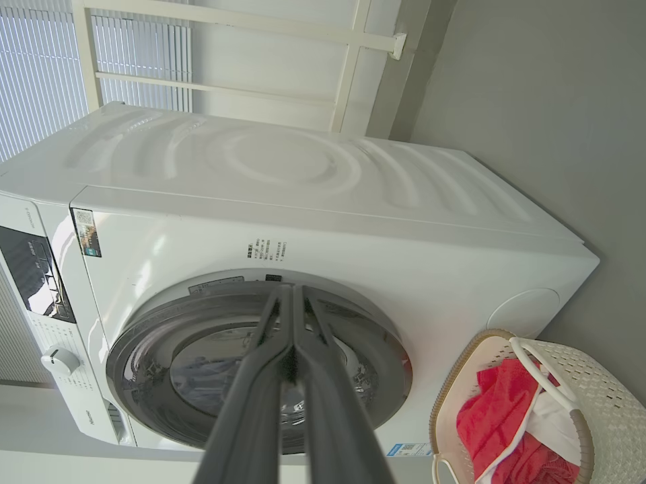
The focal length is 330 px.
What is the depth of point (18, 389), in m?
2.239
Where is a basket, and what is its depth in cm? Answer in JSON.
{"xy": [616, 425], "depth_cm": 32.1}
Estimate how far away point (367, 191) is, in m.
0.501
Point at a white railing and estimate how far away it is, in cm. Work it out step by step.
Location: (352, 35)
Opposite edges: (81, 65), (354, 65)
Size in pixels = 354 - 81 = 273 px
Real size ≈ 88.1 cm
Depth = focal length · real size / size in pixels = 330 · 88.1 / 273 = 106.5 cm
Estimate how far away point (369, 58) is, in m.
1.113
